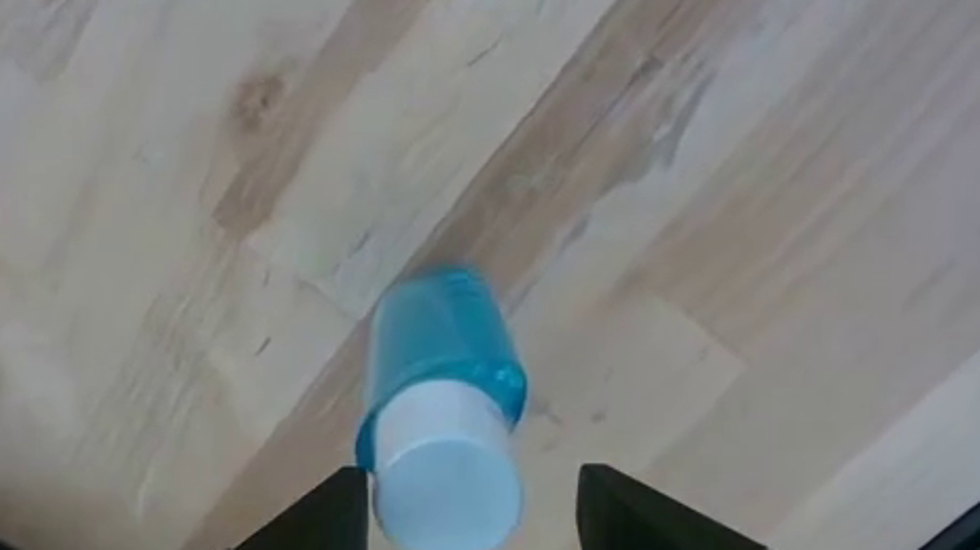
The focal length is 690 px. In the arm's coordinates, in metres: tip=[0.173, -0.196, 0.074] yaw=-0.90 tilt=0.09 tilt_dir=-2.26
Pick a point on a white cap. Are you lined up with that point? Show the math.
White cap: at (449, 487)
Where the gripper would land: (469, 487)
Gap right in the picture ≈ -0.004 m
Gap up in the picture ≈ 0.002 m
Picture right, in the arm's axes = (cos(yaw), sin(yaw)) = (cos(-0.90), sin(-0.90)) = (0.622, -0.783)
Picture up, in the arm's axes = (-sin(yaw), cos(yaw)) = (0.783, 0.622)
Move = gap right × picture right + gap up × picture up = -0.004 × (0.622, -0.783) + 0.002 × (0.783, 0.622) = (-0.001, 0.004) m
New position = tip + move = (0.173, -0.196) + (-0.001, 0.004) = (0.172, -0.192) m
Length of the move = √((-0.001)² + 0.004²) = 0.004 m
Lined up (within 0.02 m)? 0.004 < 0.02, so yes
